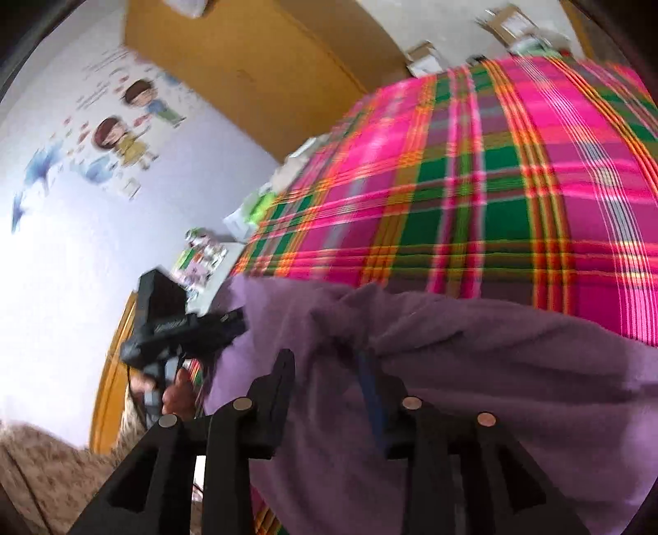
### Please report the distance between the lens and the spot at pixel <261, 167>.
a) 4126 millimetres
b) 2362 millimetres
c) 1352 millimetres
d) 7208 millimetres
c

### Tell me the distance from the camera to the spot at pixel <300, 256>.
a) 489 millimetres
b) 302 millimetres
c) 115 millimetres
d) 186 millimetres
b

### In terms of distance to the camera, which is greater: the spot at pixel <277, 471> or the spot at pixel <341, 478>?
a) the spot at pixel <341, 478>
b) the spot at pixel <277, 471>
b

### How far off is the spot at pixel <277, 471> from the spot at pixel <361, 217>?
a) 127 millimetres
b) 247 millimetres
b

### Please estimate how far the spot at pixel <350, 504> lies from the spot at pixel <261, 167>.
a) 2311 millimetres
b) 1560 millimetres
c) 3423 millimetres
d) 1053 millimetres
b

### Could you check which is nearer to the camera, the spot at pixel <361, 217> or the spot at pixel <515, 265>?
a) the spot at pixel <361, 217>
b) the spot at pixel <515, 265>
b

